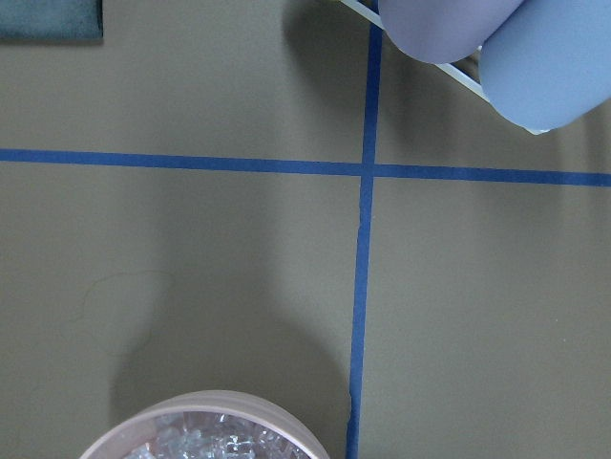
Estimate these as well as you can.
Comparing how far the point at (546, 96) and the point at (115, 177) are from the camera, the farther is the point at (115, 177).
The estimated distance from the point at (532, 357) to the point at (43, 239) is 41.2 centimetres.
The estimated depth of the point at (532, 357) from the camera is 35.5 centimetres.
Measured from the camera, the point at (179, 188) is 35.9 centimetres away.
